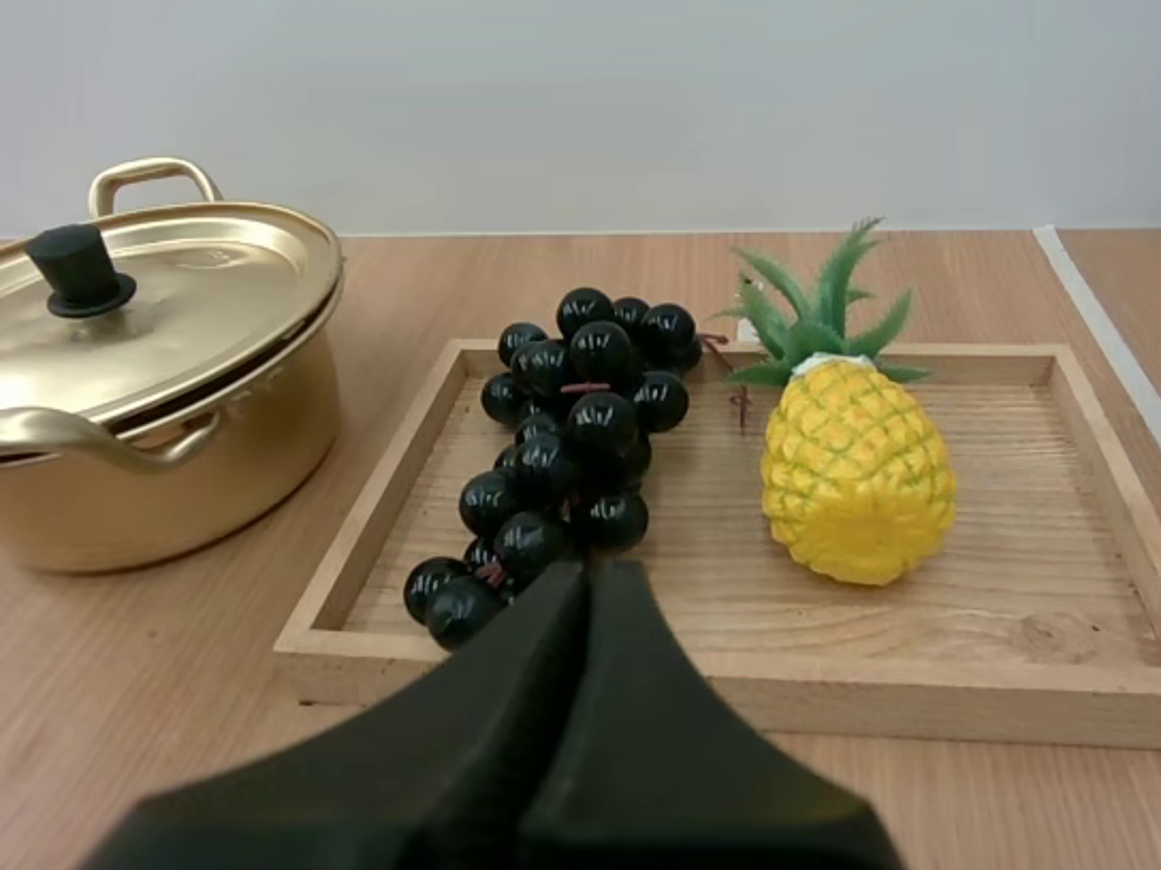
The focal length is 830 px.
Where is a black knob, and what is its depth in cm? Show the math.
Position in the image: (69, 254)
Opposite edges: (64, 226), (100, 315)
Apparent span = √((100 − 64)² + (315 − 226)²) = 96 px
Real span ≈ 3.2 cm
Distance = focal length × real span / apparent span = 830 × 3.2 / 96 = 27.7 cm
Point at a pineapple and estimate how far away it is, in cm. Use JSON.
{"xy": [861, 489], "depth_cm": 22.4}
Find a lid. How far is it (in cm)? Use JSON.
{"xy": [201, 286], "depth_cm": 30.6}
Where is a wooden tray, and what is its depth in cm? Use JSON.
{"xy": [1055, 627], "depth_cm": 24.4}
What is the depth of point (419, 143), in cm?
46.3
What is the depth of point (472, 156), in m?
0.466
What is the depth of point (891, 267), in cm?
43.9
